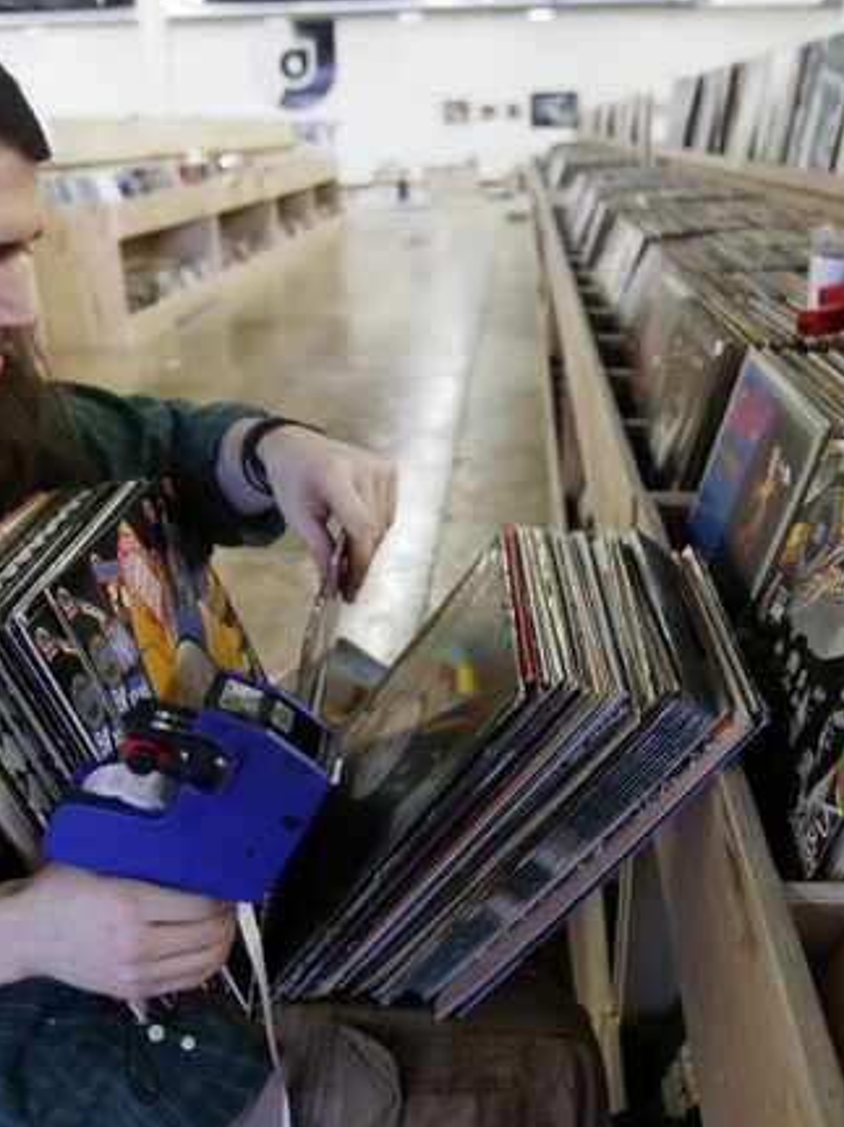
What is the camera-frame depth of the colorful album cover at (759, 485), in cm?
111.7
